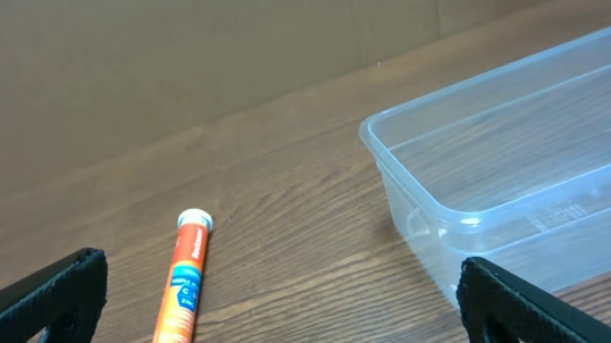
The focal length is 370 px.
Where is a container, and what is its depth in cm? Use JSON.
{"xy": [509, 153], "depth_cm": 35.0}
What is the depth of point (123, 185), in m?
0.523
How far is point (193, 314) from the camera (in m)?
0.284
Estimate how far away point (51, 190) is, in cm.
57.6
